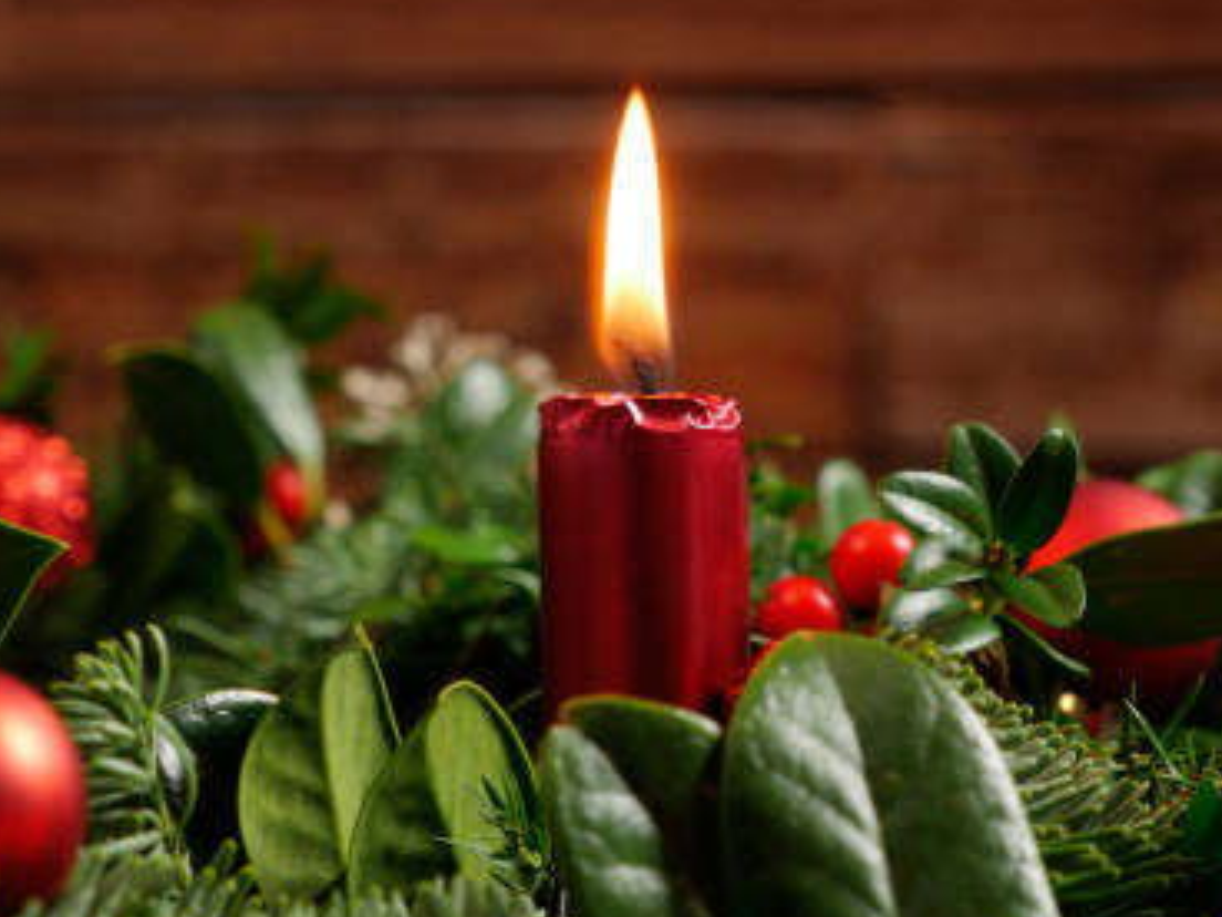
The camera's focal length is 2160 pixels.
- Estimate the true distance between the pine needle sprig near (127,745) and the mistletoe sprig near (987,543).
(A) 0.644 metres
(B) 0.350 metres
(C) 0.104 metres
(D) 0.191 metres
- C
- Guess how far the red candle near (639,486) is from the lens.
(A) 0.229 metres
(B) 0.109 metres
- A
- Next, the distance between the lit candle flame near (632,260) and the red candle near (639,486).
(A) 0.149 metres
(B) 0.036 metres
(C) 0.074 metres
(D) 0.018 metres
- B
